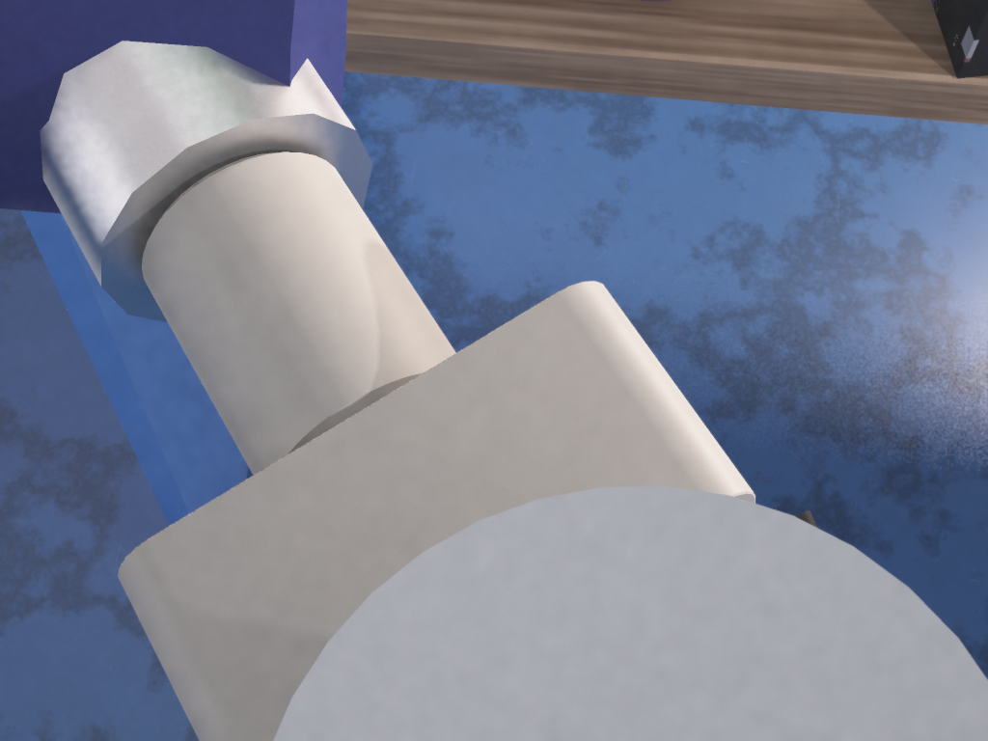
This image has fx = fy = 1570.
Range to the spot at pixel <681, 692>?
0.6 ft or so.
What's the distance between the spot at pixel <760, 219> and the spot at pixel <662, 192>?
I get 0.3 ft.
Report the depth value at the spot at pixel <760, 219>.
Close to 4.9 ft.
Would the spot at pixel <607, 252> be farther from the viewpoint than the spot at pixel <530, 453>?
yes
Give me the range from the camera to the spot at pixel <301, 114>.
It's about 1.2 ft away.
depth of the spot at pixel <678, 127>
Roughly 5.1 ft.
How far is the spot at pixel <662, 192> from where the picture was taken?
4.9 ft from the camera.
